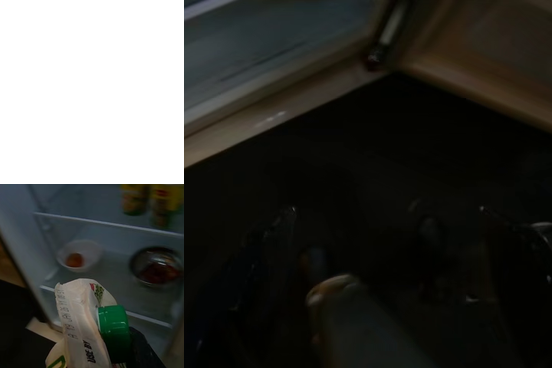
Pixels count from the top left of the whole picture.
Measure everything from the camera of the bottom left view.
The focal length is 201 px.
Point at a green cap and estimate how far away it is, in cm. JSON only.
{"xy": [114, 332], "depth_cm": 8.1}
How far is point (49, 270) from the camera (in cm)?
71.9
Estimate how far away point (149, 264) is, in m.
0.635
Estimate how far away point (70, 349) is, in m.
0.069
